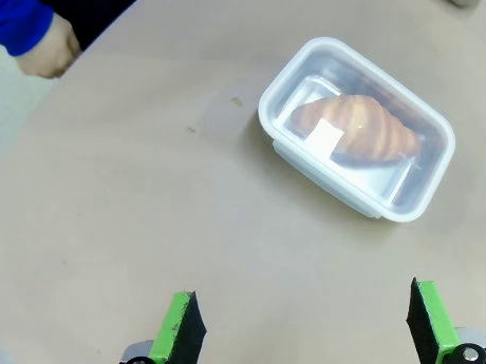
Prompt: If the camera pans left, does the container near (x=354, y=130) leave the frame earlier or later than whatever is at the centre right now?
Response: earlier

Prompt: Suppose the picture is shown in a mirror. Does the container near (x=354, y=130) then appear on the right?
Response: no

